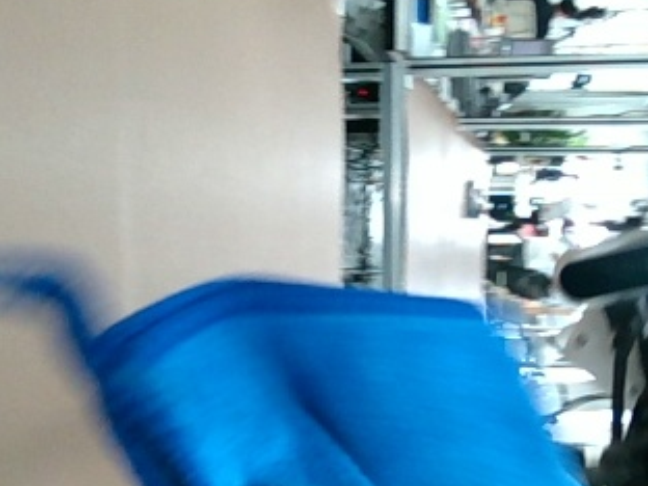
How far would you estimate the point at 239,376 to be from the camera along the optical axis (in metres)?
0.164

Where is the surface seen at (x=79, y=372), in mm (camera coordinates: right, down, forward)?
(-199, 108, 672)

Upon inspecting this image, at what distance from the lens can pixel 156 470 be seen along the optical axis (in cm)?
14.9

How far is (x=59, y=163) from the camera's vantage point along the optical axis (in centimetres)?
65.8

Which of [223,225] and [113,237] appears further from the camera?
[223,225]

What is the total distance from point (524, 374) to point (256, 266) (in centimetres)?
88.5

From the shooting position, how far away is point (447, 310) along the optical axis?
0.187 meters

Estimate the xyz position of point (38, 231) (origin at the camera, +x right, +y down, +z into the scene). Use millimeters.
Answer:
(-213, -6, 632)

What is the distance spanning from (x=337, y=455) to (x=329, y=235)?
122.8 cm

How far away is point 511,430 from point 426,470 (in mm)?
23

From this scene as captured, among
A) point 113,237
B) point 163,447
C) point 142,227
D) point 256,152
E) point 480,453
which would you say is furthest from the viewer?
point 256,152

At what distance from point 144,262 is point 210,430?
64.5 centimetres

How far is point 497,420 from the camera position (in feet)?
0.584

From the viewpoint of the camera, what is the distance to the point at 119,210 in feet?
2.438

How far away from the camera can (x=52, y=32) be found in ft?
2.155

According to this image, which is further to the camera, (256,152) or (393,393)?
(256,152)

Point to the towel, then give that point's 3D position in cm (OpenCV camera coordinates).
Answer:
(358, 462), at (0.7, 4.7, 16.7)

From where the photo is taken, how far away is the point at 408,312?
18.3 cm
